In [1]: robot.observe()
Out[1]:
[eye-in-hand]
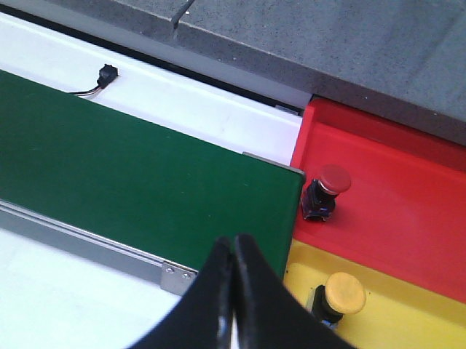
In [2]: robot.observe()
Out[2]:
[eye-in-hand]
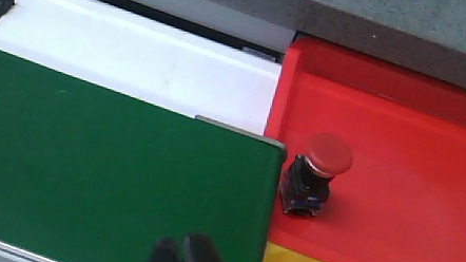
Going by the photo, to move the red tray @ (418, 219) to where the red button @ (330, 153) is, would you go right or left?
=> left
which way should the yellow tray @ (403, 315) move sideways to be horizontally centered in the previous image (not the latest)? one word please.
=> left
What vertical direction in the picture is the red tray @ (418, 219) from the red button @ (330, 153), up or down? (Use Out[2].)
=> down
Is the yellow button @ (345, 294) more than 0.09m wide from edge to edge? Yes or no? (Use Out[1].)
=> no
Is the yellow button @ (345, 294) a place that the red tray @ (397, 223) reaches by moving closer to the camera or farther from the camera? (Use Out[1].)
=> closer
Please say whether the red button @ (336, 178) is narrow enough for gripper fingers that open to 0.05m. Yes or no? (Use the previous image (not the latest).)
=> yes
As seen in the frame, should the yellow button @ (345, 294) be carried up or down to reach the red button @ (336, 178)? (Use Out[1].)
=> up
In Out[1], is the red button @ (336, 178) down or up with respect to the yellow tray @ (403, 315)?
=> up
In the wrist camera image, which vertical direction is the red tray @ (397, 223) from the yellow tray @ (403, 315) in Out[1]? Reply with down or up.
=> up
